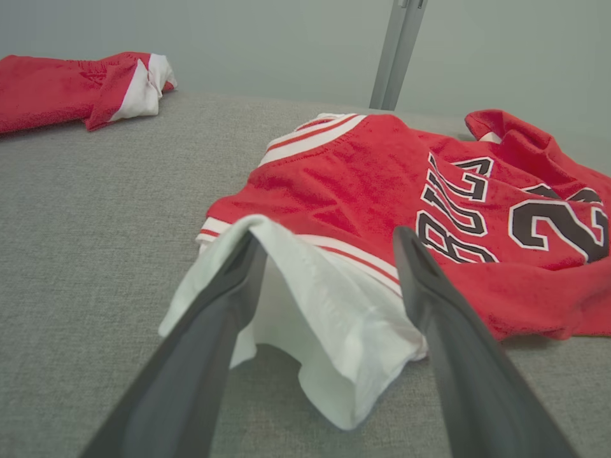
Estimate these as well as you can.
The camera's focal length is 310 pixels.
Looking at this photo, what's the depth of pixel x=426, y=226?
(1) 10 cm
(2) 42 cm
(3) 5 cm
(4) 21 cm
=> (4) 21 cm
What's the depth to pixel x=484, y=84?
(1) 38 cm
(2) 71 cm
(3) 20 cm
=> (2) 71 cm
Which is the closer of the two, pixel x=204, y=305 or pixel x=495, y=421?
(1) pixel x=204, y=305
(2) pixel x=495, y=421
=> (2) pixel x=495, y=421
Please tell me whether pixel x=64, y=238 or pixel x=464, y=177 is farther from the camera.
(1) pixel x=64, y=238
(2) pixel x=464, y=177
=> (2) pixel x=464, y=177
